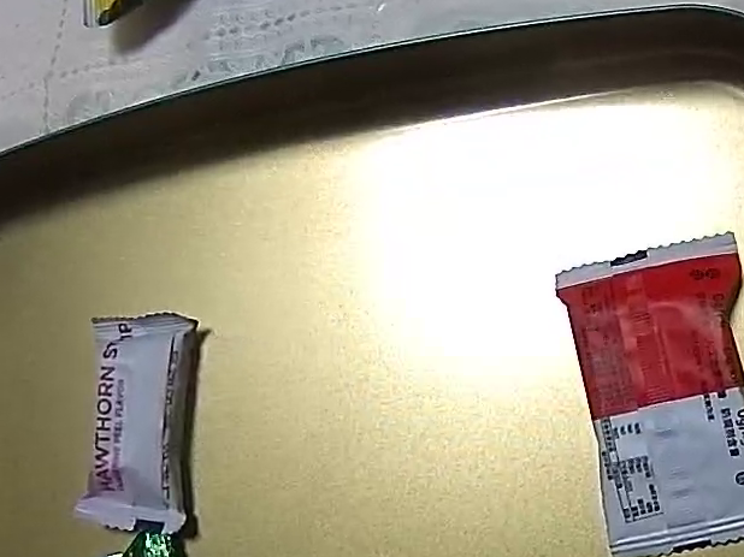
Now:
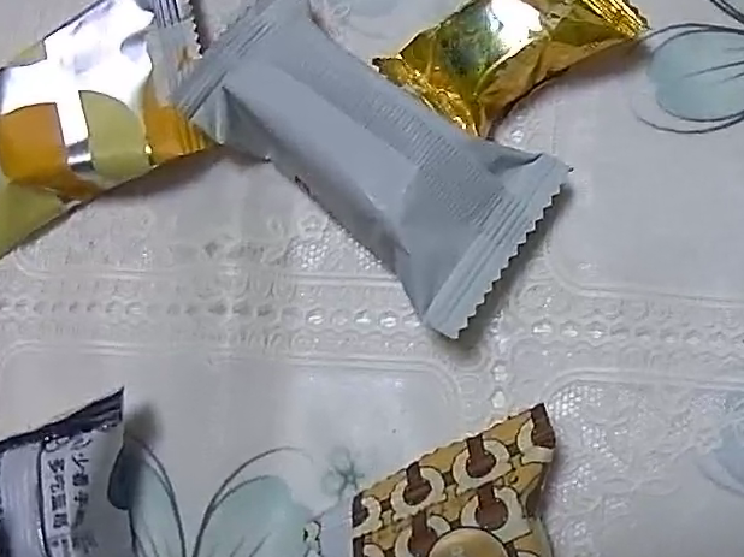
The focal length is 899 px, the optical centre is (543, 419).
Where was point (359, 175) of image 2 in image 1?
out of view
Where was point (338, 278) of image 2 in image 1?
out of view
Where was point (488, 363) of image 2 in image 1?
out of view
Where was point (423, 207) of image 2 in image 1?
out of view
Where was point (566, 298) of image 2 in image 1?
out of view
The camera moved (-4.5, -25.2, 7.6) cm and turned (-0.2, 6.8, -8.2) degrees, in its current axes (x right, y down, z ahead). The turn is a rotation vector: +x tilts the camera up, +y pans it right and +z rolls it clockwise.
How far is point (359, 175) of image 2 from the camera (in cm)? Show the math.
Same point in image 1: out of view, so can't triangulate
Estimated depth ≈ 15.5 cm
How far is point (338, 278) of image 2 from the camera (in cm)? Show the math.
Same point in image 1: out of view, so can't triangulate
Estimated depth ≈ 17.6 cm
